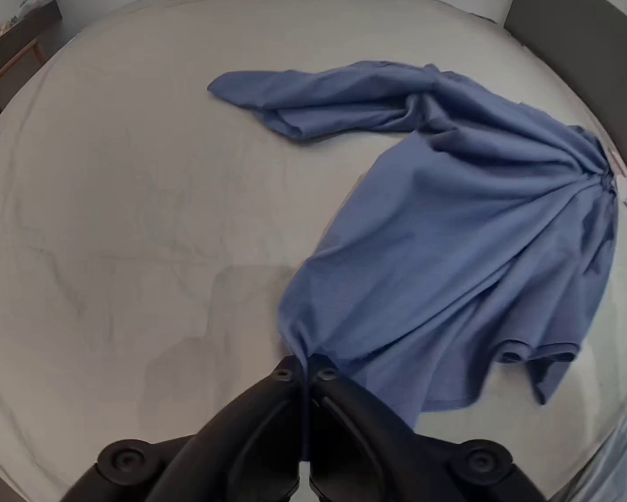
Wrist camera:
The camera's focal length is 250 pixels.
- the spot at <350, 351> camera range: 5 inches.
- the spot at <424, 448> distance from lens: 2 inches.
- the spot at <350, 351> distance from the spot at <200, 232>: 5 inches.
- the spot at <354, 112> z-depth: 7 inches.
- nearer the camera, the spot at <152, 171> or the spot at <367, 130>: The spot at <152, 171>.
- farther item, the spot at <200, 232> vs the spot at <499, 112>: The spot at <499, 112>.
